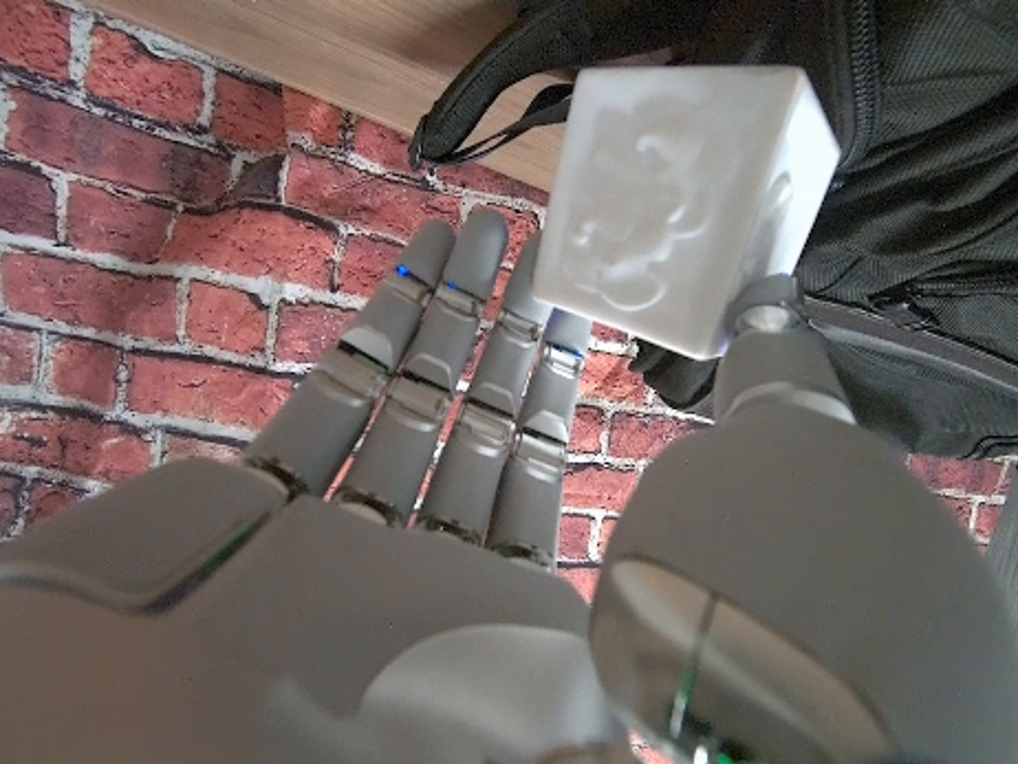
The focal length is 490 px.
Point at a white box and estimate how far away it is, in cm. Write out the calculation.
Location: (690, 188)
Edge pixels: (556, 172), (808, 227)
Size in pixels = √((808 − 556)² + (227 − 172)²) = 258 px
Physical size ≈ 5.6 cm
Distance = focal length × physical size ÷ size in pixels = 490 × 5.6 ÷ 258 = 10.6 cm
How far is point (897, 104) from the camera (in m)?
0.130
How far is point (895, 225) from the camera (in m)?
0.163
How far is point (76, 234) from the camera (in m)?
0.476
